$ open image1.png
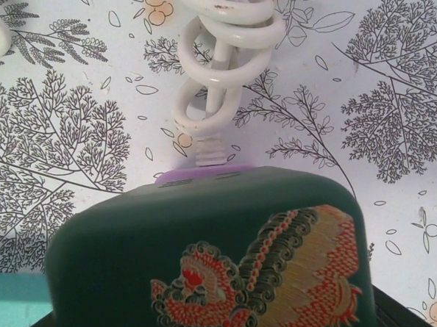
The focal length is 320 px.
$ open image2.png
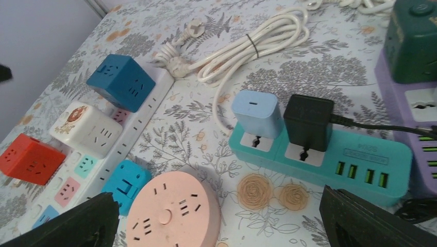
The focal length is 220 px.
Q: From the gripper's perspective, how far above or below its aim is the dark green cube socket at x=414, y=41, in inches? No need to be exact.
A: 2 inches up in the tool frame.
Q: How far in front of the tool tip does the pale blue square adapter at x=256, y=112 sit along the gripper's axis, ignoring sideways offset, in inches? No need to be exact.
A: 5 inches from the fingertips.
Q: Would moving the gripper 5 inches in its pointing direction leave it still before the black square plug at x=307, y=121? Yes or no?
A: no
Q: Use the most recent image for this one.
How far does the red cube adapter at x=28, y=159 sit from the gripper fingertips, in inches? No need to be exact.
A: approx 15 inches
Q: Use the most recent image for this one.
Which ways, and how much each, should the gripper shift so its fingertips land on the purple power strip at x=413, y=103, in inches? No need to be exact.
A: Roughly 7 inches to the right, 0 inches up and 5 inches forward.
